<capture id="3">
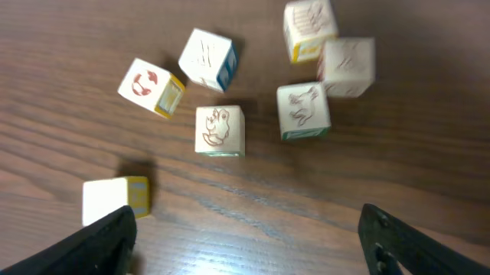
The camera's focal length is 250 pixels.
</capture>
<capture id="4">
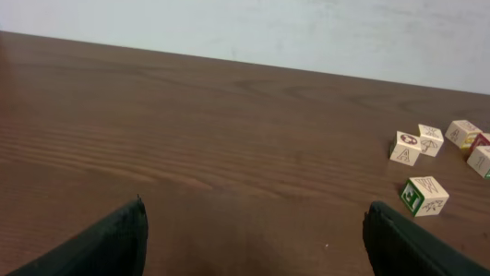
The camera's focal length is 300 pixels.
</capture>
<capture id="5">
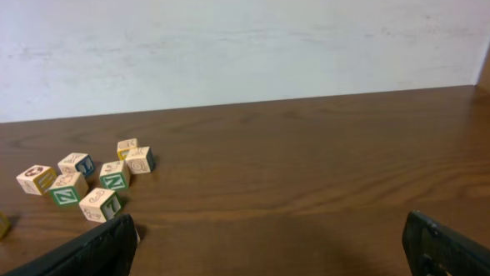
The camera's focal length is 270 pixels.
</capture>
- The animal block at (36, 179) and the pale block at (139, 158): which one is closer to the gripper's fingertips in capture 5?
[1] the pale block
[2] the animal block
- 1
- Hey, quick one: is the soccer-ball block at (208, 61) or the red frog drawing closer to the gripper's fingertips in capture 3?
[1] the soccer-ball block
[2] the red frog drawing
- 2
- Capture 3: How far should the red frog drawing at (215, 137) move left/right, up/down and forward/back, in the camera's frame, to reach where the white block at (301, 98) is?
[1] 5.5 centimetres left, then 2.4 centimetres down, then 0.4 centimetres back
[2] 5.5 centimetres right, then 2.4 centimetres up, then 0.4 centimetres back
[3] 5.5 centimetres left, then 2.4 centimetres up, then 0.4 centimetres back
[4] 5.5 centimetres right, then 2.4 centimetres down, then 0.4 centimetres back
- 2
